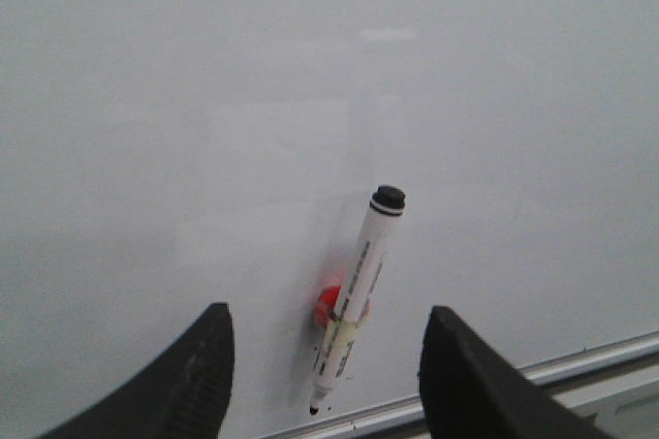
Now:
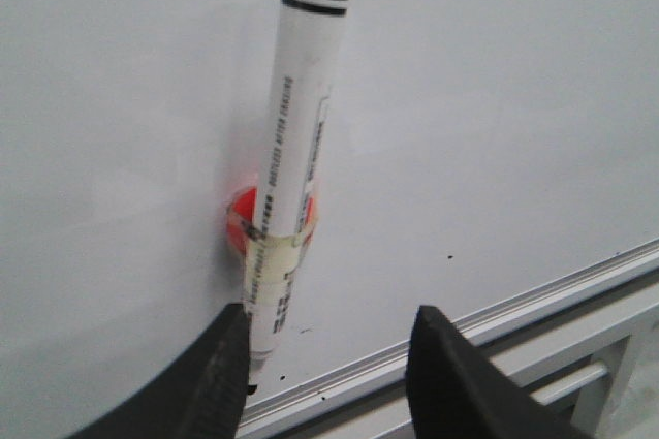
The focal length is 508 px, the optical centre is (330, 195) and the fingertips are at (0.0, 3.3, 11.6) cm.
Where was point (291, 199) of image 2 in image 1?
[359, 302]
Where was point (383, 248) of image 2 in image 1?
[410, 331]
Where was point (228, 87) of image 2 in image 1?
[331, 233]
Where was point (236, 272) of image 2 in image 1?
[316, 335]
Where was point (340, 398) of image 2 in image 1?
[368, 428]
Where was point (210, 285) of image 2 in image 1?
[297, 341]
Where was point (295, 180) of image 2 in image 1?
[363, 292]
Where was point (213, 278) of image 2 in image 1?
[300, 337]
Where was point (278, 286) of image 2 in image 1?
[343, 349]
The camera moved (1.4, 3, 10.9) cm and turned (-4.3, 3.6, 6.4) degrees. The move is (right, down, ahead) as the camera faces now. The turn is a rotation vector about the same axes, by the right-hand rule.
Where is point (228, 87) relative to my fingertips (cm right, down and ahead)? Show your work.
In image 1: (331, 233)
Lens distortion: small
With the camera's turn undone = (331, 233) rotated by (4.3, -3.6, -6.4) degrees = (301, 196)
Disparity in y = 196 − 87 = 109 px
Pixels from centre = 196 − 195 = 1 px
Depth = (focal length × move down − pixels from centre × move ahead) ÷ disparity = (508 × 3 − 1 × 10.9) ÷ 109 = (1524 − 10.9) ÷ 109 = 1513.1 ÷ 109 = 13.9 cm
Right of the camera = (x − centre x) × depth ÷ focal length = (228 − 330) × 13.9 ÷ 508 = -2.8 cm
Down from the camera = (y − centre y) × depth ÷ focal length = (87 − 195) × 13.9 ÷ 508 = -3.0 cm
From the fingertips = (right, down, depth) − fingertips = (-2.8, -3.0, 13.9) − (0.0, 3.3, 11.6) = (-2.8, -6.3, 2.3) cm
Between the fingers? no
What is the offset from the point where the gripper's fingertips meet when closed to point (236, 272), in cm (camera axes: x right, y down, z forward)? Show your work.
In image 1: (316, 335)
Lens distortion: small
With the camera's turn undone = (316, 335) rotated by (4.3, -3.6, -6.4) degrees = (298, 298)
Disparity in x = 298 − 236 = 62 px
Pixels from centre = 298 − 330 = -32 px
Depth = (focal length × move right − pixels from centre × move ahead) ÷ disparity = (508 × 1.4 − (-32) × 10.9) ÷ 62 = (711.2 − (-348.8)) ÷ 62 = 1060 ÷ 62 = 17.1 cm
Right of the camera = (x − centre x) × depth ÷ focal length = (236 − 330) × 17.1 ÷ 508 = -3.2 cm
Down from the camera = (y − centre y) × depth ÷ focal length = (272 − 195) × 17.1 ÷ 508 = 2.6 cm
From the fingertips = (right, down, depth) − fingertips = (-3.2, 2.6, 17.1) − (0.0, 3.3, 11.6) = (-3.2, -0.7, 5.5) cm
Between the fingers? no
